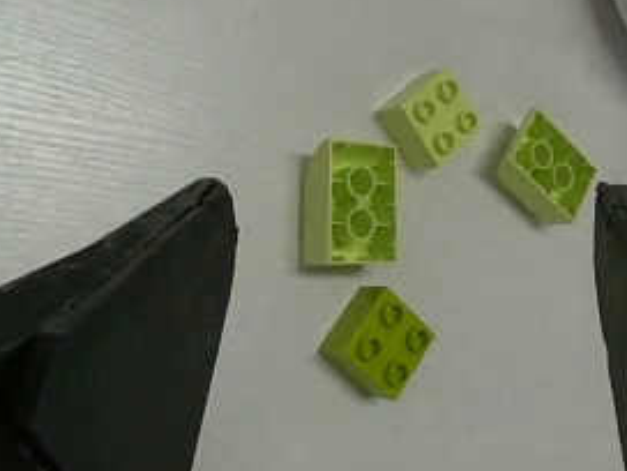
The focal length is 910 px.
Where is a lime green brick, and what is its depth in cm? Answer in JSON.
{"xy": [376, 345], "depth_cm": 34.8}
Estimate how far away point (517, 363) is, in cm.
41.4
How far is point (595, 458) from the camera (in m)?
0.434
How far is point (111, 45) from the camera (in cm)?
32.3
